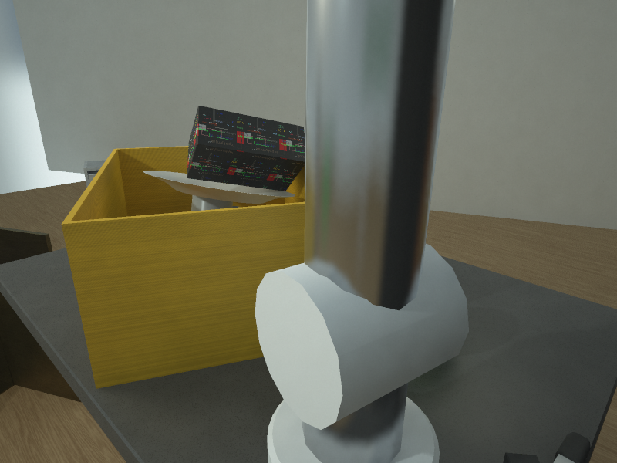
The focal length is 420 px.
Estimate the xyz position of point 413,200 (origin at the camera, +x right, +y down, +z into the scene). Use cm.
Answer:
(5.5, -1.7, 22.0)

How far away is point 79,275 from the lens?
1.195ft

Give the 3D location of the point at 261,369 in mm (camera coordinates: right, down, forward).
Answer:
(-50, 144, 434)

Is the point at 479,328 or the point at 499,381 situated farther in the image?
the point at 479,328

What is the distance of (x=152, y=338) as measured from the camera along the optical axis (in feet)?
1.331

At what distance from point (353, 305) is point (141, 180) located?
0.604 meters

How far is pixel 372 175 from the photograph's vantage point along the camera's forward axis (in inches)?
8.26

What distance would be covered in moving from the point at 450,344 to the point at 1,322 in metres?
1.674

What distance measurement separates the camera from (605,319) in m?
0.529

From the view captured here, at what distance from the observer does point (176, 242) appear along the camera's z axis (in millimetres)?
381

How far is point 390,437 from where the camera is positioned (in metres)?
0.279

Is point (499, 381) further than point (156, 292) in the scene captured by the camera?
Yes

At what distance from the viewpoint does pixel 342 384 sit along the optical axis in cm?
21.6

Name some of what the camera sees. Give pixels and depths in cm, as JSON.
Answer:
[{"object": "box", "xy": [244, 150], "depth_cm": 58.5}, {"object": "plate", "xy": [217, 192], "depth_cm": 54.8}]

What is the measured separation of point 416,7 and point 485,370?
376mm

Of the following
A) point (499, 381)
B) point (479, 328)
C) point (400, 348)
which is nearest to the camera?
point (400, 348)

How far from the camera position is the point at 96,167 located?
1.758 metres

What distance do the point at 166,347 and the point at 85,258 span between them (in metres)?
0.119
